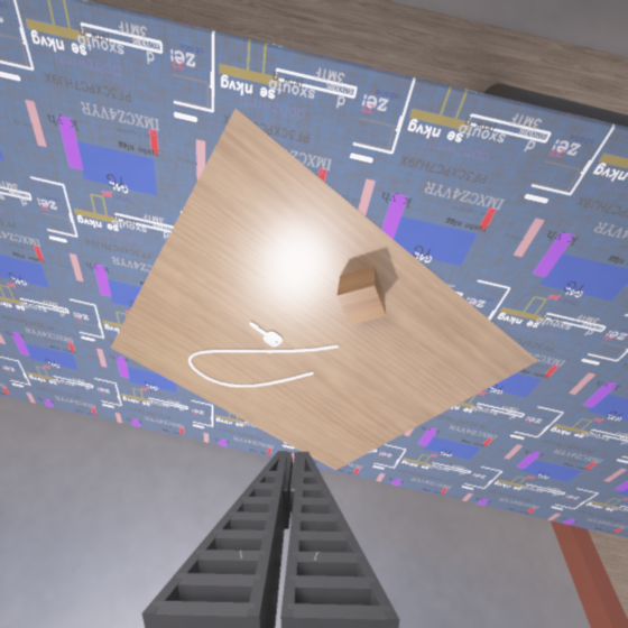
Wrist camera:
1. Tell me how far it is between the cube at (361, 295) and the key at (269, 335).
17.2 cm
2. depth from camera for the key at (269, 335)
50.6 cm
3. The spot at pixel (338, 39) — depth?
99.6 cm
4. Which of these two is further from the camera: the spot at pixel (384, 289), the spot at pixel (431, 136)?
the spot at pixel (384, 289)
